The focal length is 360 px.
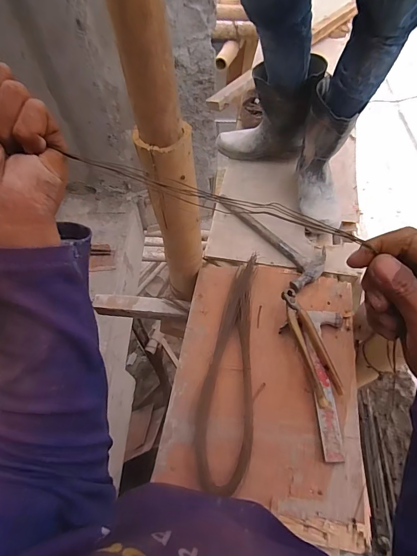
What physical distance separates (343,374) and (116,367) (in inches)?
48.72

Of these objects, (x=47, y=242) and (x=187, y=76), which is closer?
(x=47, y=242)

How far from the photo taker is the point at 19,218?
236 millimetres

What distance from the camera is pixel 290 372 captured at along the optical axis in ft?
2.216

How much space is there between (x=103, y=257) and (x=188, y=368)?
1.236 metres

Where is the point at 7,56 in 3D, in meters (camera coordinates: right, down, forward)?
(-0.715, -0.787, 1.276)

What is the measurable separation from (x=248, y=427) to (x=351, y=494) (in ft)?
0.591

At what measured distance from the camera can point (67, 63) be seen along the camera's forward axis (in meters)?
1.345

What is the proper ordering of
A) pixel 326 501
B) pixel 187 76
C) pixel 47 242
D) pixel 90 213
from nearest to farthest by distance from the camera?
pixel 47 242
pixel 326 501
pixel 187 76
pixel 90 213

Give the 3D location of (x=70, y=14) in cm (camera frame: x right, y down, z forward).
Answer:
(-47.0, -89.5, 121.9)

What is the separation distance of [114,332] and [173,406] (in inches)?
39.63

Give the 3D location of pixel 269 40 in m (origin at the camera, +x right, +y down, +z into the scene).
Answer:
(0.110, -0.428, 0.645)

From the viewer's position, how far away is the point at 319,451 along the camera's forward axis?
588 mm

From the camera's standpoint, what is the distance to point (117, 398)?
1.748m

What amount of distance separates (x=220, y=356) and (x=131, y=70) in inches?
19.18

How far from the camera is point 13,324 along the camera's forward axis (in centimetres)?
25.1

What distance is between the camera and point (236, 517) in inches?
17.64

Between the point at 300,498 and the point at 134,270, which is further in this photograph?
the point at 134,270

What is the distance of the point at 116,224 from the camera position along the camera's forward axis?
6.093 feet

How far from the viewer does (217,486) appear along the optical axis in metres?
0.565

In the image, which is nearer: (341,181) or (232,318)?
(232,318)

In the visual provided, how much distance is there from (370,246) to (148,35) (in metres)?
0.349

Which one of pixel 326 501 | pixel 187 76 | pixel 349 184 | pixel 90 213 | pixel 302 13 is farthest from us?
pixel 90 213
